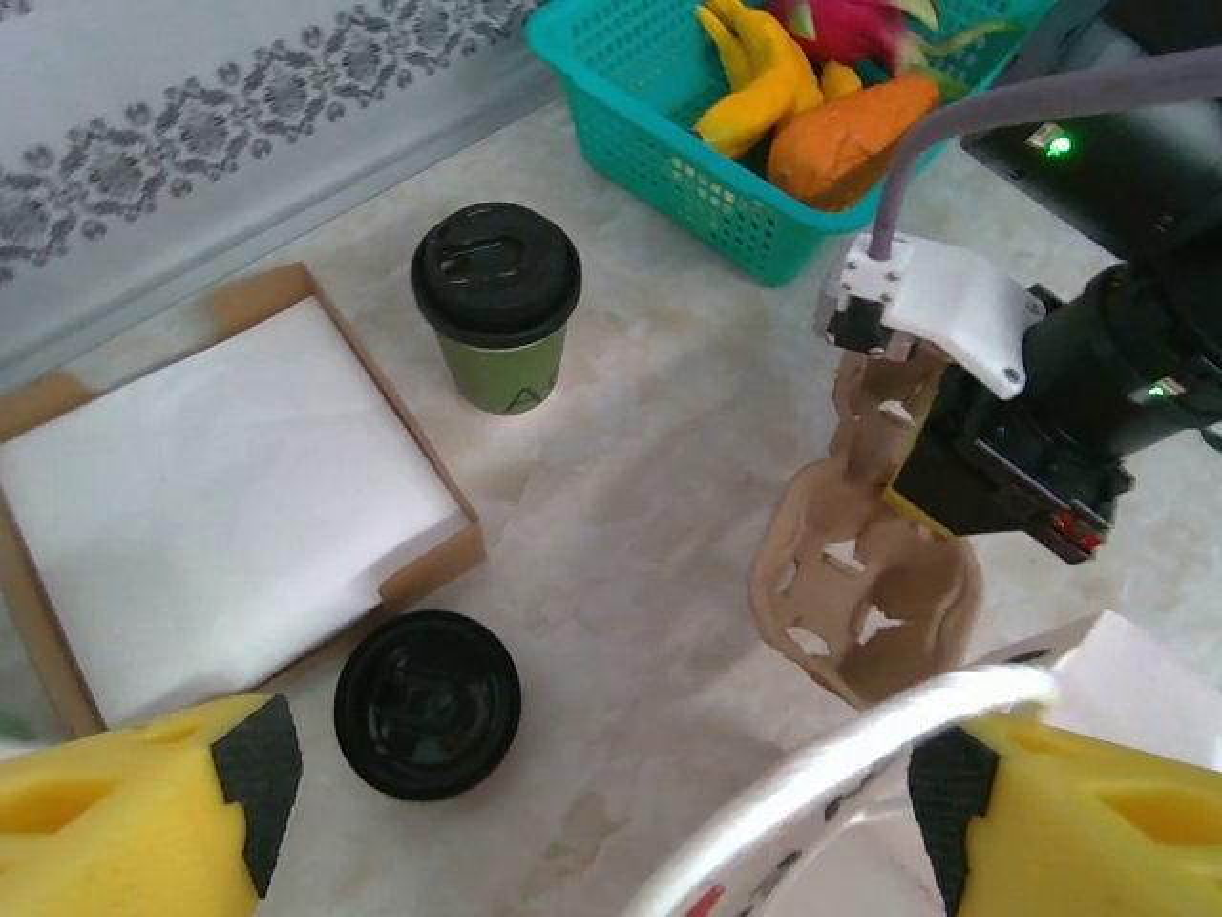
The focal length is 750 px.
Seen from the camera, does reaching the takeout coffee from its left put the hand between the moulded brown cup carrier and the takeout coffee? Answer: no
To move the view from the moulded brown cup carrier over to the loose black lid, should the frame pan right or left? Answer: left
If this photo were flipped upside down, would the loose black lid appear below the takeout coffee? Answer: no
In which direction, left or right, would the loose black lid travel across the frame if it were taken away from the middle? Answer: left
With y growing downward, would a filter keeping objects whose y is greater than the y of the takeout coffee keep the loose black lid? Answer: yes
